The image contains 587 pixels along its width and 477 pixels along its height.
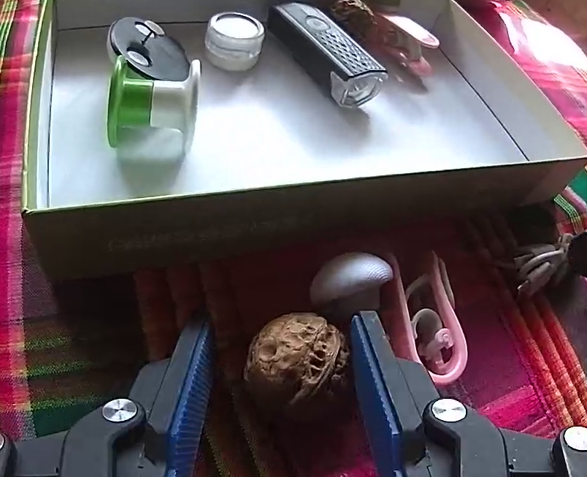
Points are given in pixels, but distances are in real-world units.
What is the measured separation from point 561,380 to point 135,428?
0.158 m

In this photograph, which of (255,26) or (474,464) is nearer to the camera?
(474,464)

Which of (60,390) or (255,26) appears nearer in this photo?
(60,390)

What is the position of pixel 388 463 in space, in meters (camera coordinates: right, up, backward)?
(0.018, -0.042, -0.076)

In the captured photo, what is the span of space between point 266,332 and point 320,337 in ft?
0.047

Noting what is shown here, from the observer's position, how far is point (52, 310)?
11.9cm

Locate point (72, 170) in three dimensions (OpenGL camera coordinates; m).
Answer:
(-0.079, 0.023, -0.145)

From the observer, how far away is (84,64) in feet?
0.584

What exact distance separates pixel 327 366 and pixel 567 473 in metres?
0.064

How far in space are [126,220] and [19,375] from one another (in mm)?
56

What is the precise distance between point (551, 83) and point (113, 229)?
0.352m

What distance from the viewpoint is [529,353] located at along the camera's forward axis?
15.5 centimetres

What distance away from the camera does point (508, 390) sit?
0.144m

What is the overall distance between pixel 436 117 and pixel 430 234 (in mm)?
82

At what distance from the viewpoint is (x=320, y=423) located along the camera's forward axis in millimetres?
123

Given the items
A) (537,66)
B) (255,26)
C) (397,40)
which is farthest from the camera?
(537,66)

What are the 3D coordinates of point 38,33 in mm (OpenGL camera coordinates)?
(-93, 74, -132)

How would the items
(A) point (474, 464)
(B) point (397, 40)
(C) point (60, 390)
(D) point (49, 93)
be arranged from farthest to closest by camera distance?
1. (B) point (397, 40)
2. (D) point (49, 93)
3. (C) point (60, 390)
4. (A) point (474, 464)

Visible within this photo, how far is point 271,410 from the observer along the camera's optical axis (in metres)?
0.113

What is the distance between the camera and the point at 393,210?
15.4cm

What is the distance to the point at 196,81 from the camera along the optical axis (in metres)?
0.141

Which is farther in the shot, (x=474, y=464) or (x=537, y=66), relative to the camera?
(x=537, y=66)

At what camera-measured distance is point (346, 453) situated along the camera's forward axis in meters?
0.119
